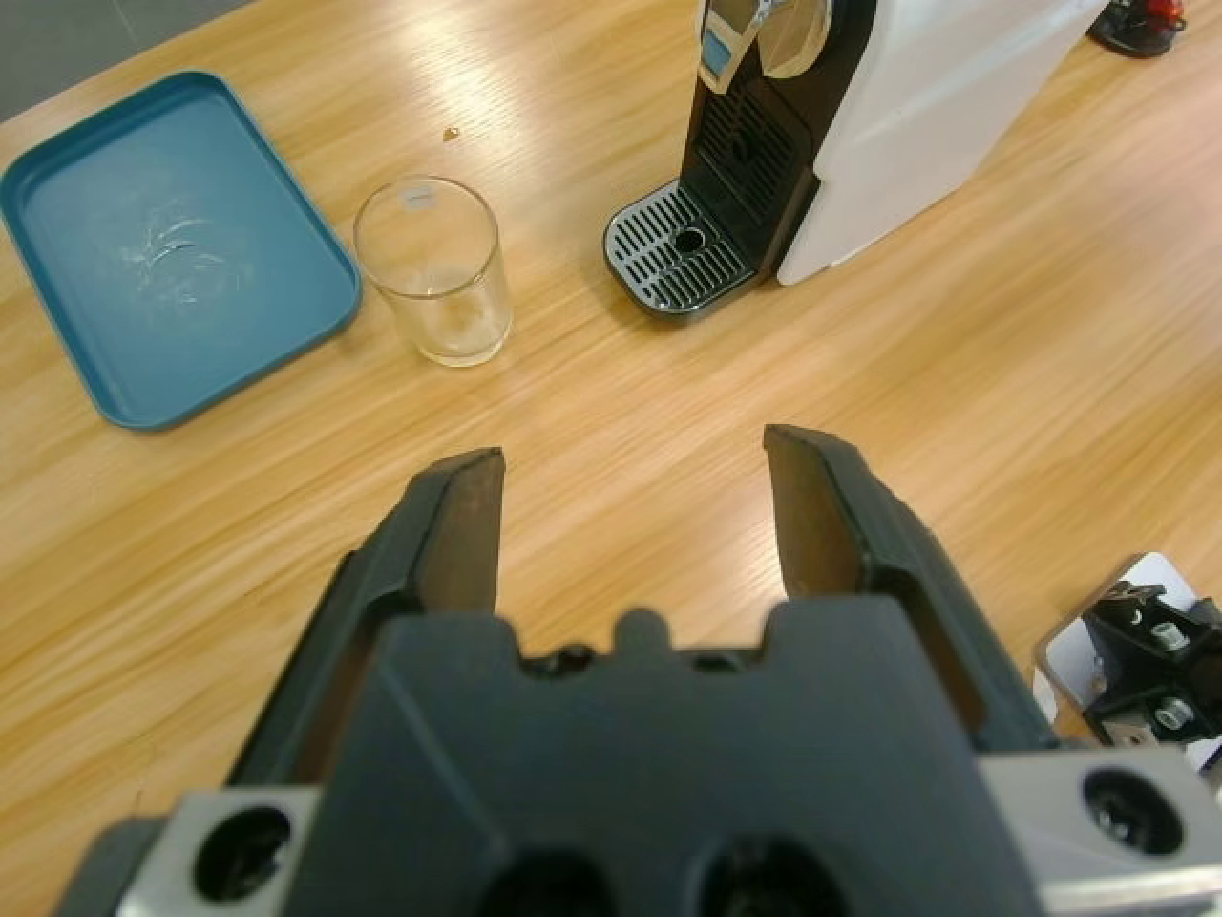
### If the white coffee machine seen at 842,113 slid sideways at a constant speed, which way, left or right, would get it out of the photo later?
Left.

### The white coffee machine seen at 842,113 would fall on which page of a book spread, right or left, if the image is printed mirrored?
Left.

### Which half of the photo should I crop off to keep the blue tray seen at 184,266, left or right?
Right.

